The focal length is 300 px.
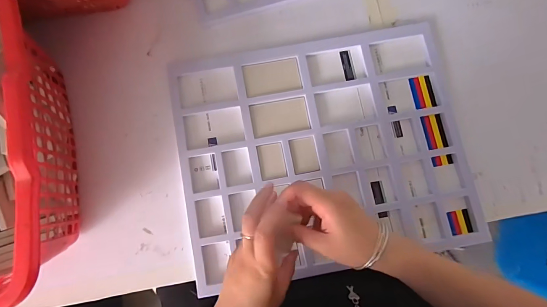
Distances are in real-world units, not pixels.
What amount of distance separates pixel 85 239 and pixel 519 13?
768mm

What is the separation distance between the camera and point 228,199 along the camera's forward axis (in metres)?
0.450

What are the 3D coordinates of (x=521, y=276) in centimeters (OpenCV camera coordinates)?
(78.2, 38.9, 102.5)

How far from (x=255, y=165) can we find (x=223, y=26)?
231 millimetres

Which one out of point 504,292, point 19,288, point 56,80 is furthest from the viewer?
point 56,80

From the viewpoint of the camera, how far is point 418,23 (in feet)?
1.662

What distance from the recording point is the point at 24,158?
27.9 centimetres

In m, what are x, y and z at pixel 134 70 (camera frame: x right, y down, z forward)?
(-0.222, -0.133, 0.465)

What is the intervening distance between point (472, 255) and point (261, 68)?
3.902ft

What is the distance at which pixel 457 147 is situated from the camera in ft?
1.566

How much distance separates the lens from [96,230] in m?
0.441

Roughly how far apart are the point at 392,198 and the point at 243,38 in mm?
340

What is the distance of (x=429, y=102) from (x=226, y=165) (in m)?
0.339

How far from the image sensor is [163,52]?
475 millimetres

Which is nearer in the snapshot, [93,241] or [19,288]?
[19,288]

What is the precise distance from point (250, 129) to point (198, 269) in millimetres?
218

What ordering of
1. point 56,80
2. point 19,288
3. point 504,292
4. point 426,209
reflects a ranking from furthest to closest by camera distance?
1. point 426,209
2. point 56,80
3. point 504,292
4. point 19,288

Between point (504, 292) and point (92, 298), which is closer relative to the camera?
point (504, 292)

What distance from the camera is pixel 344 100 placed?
490 mm

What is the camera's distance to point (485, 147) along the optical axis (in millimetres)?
500

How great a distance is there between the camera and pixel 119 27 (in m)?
0.456

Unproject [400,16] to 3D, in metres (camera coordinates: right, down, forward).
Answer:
(0.211, -0.230, 0.513)

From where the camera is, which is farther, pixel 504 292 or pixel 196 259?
pixel 196 259
